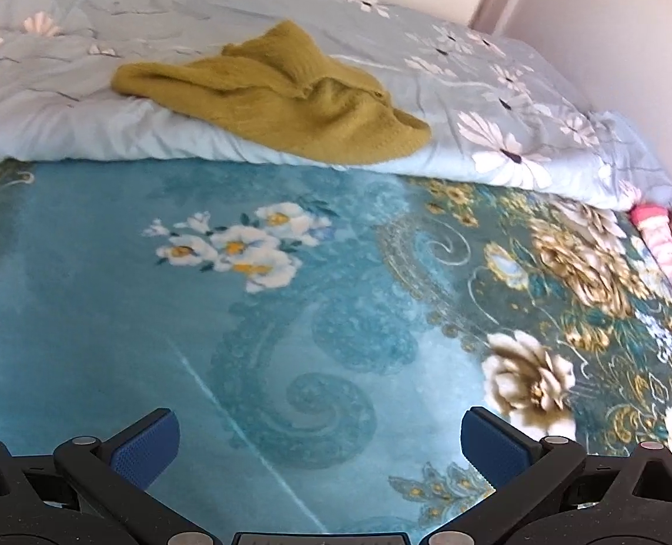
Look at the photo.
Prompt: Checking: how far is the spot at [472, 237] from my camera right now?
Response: 648 mm from the camera.

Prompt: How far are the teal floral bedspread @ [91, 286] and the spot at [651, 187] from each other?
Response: Around 1227 mm, point to point.

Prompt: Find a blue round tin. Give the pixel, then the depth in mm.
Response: I don't see any blue round tin in this image.

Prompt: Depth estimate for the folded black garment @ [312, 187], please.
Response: I don't see the folded black garment anywhere in the frame.

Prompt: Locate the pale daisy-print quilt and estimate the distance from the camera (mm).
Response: [32, 86], 523 mm

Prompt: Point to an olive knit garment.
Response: [280, 86]

